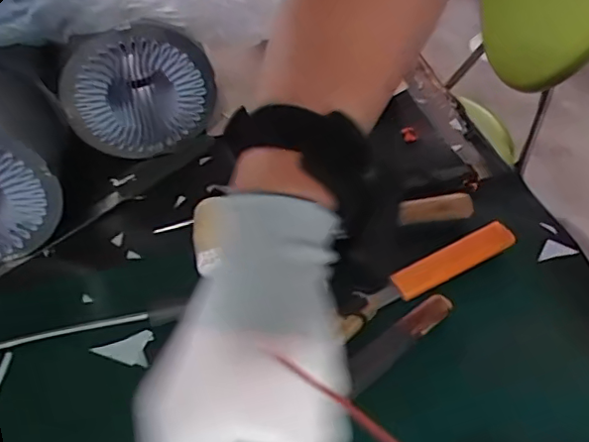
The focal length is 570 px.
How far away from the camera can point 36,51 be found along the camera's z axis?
582mm

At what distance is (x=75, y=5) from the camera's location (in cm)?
50.3

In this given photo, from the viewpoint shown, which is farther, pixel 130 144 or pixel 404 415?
pixel 130 144

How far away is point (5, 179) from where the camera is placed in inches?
19.35

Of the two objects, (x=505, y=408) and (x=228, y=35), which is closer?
(x=505, y=408)

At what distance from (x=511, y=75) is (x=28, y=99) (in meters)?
0.952

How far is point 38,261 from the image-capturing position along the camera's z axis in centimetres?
55.4

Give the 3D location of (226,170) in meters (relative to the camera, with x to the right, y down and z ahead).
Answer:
(-0.077, -0.057, 0.646)

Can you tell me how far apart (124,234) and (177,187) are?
0.282ft

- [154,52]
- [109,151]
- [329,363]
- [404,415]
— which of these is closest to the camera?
[329,363]

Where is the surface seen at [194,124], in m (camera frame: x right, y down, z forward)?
(-0.113, -0.110, 0.648)

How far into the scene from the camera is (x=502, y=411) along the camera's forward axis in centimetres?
44.4

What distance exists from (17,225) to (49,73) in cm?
17.9

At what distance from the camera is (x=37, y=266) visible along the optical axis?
1.804ft

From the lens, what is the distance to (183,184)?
63.1cm

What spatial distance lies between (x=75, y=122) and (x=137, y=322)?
0.811 ft

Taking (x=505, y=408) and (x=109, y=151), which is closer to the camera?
(x=505, y=408)

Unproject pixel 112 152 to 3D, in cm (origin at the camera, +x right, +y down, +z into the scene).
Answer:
(-20.3, -7.7, 63.5)

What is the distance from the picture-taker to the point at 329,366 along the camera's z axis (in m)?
0.229

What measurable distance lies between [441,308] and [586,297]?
0.465 feet

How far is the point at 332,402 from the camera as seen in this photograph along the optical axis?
0.228m

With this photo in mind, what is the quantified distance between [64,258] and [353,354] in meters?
0.304

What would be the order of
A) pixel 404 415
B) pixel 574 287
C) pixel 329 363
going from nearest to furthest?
pixel 329 363
pixel 404 415
pixel 574 287
